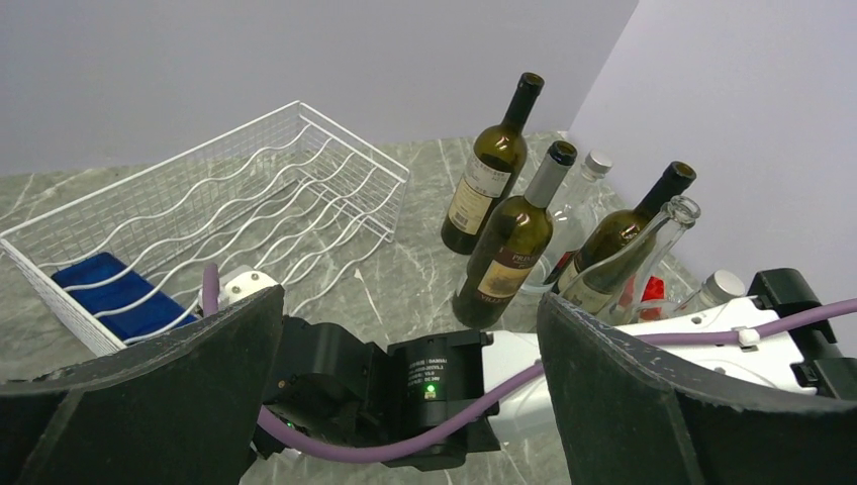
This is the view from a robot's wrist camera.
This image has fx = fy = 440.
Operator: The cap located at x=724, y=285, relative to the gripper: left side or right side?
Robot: Right.
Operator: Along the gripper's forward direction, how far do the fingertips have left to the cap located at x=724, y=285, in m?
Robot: 0.165 metres forward.
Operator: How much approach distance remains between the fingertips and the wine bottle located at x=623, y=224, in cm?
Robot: 26.4 centimetres more.
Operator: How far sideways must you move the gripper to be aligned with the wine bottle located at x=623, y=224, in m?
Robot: That's 0.234 metres right.
